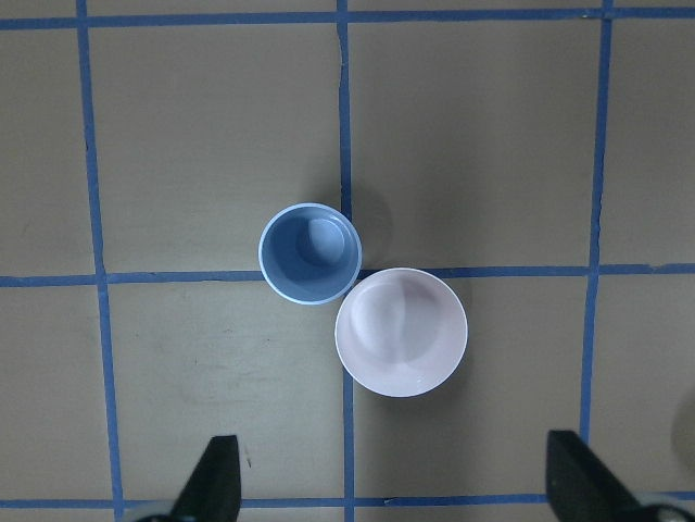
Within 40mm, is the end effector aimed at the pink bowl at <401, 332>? no
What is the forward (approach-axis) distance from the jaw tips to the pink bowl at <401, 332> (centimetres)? 33cm
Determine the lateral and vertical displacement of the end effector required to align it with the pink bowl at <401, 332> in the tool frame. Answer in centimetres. 3cm right, 5cm down
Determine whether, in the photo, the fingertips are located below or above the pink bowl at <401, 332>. below
